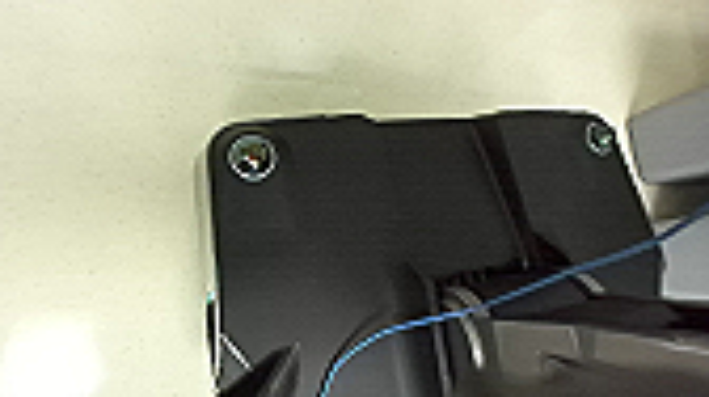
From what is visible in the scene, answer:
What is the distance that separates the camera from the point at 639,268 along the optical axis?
56.8 cm

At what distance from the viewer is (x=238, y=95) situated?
761 millimetres

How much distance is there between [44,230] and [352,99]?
0.61m

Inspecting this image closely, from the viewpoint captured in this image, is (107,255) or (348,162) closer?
(348,162)

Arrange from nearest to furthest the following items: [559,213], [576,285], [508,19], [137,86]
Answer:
[576,285], [559,213], [137,86], [508,19]

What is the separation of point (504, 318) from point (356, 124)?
0.945 ft

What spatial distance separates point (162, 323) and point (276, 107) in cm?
44.9

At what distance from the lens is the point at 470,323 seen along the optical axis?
36.8 centimetres

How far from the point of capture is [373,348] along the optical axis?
415 mm

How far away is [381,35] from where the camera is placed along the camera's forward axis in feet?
2.91

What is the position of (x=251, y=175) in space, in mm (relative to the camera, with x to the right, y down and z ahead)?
(-119, -27, 444)

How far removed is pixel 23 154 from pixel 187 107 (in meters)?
0.28

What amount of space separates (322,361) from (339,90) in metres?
0.58

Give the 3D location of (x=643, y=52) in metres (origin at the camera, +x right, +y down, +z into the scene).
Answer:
(0.867, -0.437, 1.145)

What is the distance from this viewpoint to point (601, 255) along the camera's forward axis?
21.70 inches

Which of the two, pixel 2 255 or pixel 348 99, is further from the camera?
pixel 348 99

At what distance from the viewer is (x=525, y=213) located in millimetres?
536

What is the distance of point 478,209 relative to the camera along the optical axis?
0.55 meters

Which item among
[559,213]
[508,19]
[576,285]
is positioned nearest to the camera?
[576,285]

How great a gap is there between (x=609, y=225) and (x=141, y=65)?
0.85 metres

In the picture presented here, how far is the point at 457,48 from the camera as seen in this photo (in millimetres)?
944

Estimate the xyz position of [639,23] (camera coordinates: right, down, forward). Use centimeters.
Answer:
(86.9, -53.5, 116.4)

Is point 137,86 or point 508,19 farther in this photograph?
point 508,19
